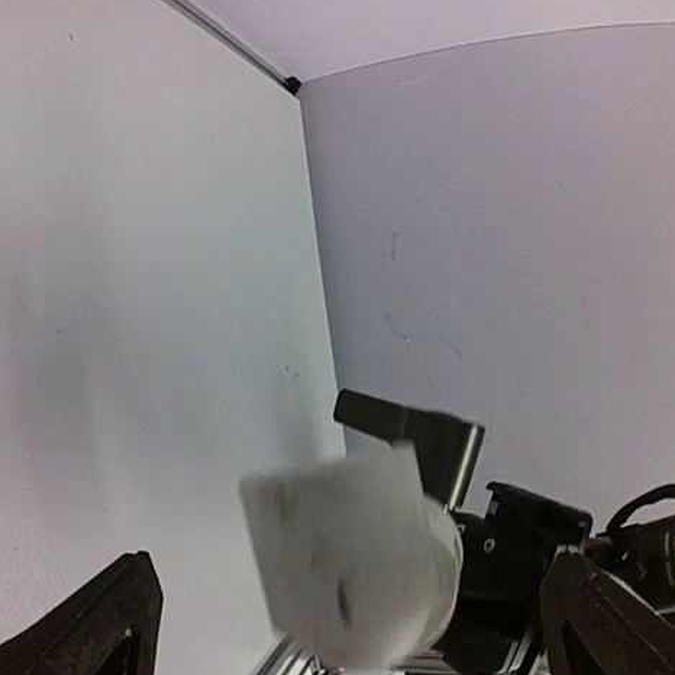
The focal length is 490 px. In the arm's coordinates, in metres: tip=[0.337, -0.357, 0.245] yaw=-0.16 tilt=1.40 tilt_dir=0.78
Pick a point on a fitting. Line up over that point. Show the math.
Fitting: at (355, 559)
Where the gripper would land: (354, 582)
Offset right in the image ≈ 0.000 m
Offset up in the image ≈ 0.005 m
Image right, in the arm's axes = (cos(yaw), sin(yaw)) = (cos(-0.16), sin(-0.16)) = (0.987, -0.159)
Image up, in the arm's axes = (-sin(yaw), cos(yaw)) = (0.159, 0.987)
Move = offset right * image right + offset up * image up = 0.000 * (0.987, -0.159) + 0.005 * (0.159, 0.987) = (0.001, 0.005) m
Target = tip + move = (0.337, -0.357) + (0.001, 0.005) = (0.338, -0.352) m
Distance to move = sqrt(0.001^2 + 0.005^2) = 0.005 m
Lined up already (within 0.02 m)? 0.005 < 0.02, so yes
